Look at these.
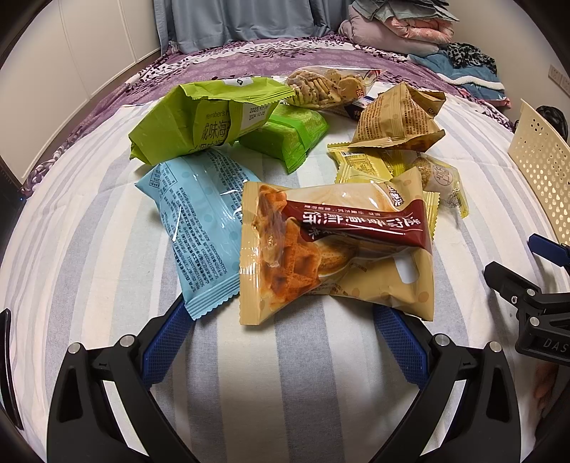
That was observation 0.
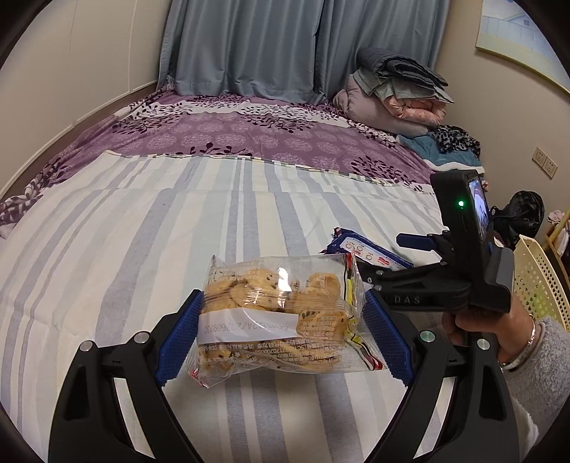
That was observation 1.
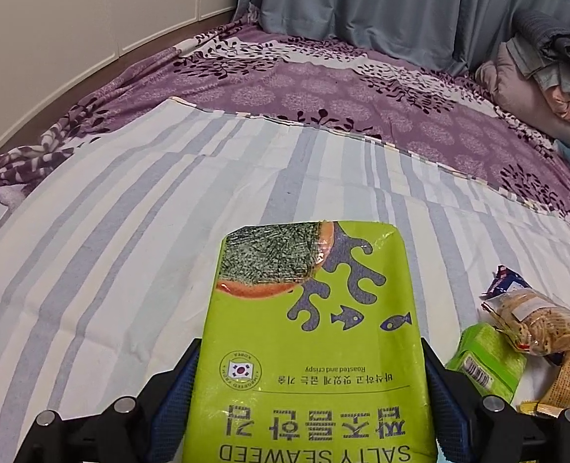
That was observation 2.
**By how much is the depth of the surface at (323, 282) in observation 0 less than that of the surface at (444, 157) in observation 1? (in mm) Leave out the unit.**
824

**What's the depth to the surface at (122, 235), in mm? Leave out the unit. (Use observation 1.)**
221

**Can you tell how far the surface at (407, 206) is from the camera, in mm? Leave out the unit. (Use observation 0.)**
89

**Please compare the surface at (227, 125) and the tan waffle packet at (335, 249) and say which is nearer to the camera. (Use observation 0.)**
tan waffle packet at (335, 249)

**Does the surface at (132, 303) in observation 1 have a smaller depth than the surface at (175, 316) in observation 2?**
Yes.

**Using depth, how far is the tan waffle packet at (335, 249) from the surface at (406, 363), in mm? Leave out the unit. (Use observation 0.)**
59

